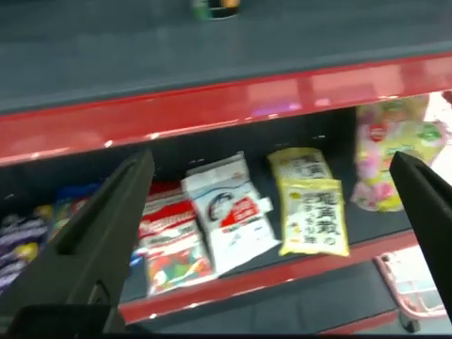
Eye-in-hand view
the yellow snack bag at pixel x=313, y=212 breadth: 12.7 centimetres.
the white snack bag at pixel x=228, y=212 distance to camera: 62.2 centimetres.
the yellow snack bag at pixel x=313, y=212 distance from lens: 64.7 centimetres.
